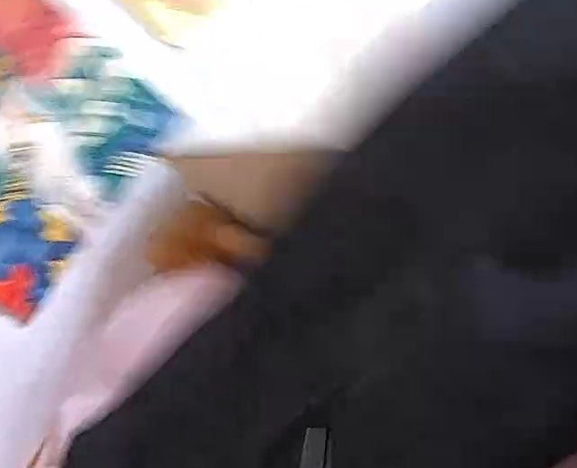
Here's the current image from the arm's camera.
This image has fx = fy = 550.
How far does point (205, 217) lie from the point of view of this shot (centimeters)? 46.0 cm
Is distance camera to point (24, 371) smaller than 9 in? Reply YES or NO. NO
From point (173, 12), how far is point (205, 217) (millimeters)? 208 mm
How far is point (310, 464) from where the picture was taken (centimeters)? 9.3 cm
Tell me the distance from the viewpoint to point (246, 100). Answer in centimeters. 54.3 cm
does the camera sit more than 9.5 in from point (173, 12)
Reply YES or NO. YES
